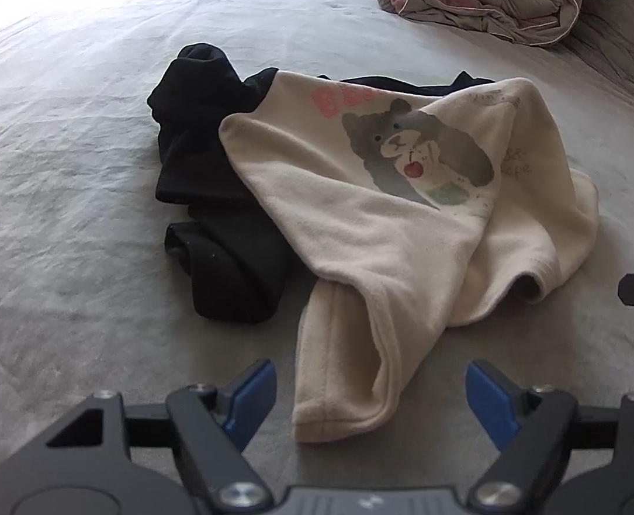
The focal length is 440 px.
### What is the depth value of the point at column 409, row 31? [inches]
Roughly 29.7 inches from the viewpoint.

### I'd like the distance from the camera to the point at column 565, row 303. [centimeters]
I'd say 25.4 centimeters.

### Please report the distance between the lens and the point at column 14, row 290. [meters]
It's 0.214 meters away.

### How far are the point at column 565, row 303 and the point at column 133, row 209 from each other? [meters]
Around 0.296 meters.

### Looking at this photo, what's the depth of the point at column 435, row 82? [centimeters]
Close to 53.3 centimeters.

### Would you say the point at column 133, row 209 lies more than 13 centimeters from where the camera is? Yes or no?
yes

